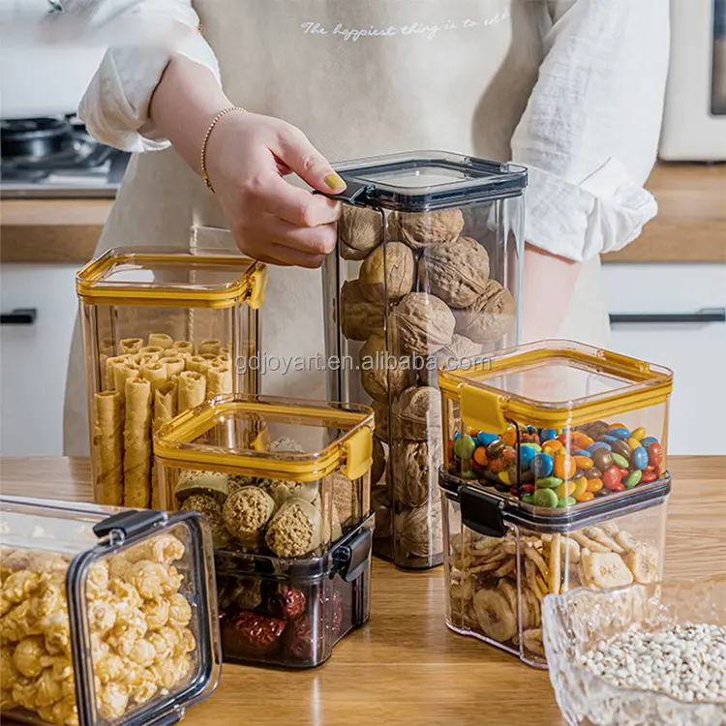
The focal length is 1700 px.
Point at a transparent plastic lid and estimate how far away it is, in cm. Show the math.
Pixel: (553, 386)
Opposite edges: (442, 388), (671, 380)
Size in pixels = √((671 − 442)² + (388 − 380)²) = 229 px
Real size ≈ 13.1 cm
Depth = focal length × real size ÷ size in pixels = 1700 × 13.1 ÷ 229 = 97.2 cm
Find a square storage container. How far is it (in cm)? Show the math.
Pixel: (419, 314)
Opposite edges: (390, 558), (437, 151)
Size in pixels = √((437 − 390)² + (558 − 151)²) = 410 px
Real size ≈ 25.0 cm
Depth = focal length × real size ÷ size in pixels = 1700 × 25.0 ÷ 410 = 103.7 cm
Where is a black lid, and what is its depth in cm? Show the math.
Pixel: (543, 518)
Opposite edges: (448, 497), (665, 500)
Size in pixels = √((665 − 448)² + (500 − 497)²) = 217 px
Real size ≈ 11.8 cm
Depth = focal length × real size ÷ size in pixels = 1700 × 11.8 ÷ 217 = 92.4 cm
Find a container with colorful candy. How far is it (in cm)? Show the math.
Pixel: (558, 422)
Opposite edges: (443, 420), (666, 424)
Size in pixels = √((666 − 443)² + (424 − 420)²) = 223 px
Real size ≈ 12.2 cm
Depth = focal length × real size ÷ size in pixels = 1700 × 12.2 ÷ 223 = 93.0 cm
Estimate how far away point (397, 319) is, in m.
1.019
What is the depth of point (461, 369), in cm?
97.3
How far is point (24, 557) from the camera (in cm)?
85.8
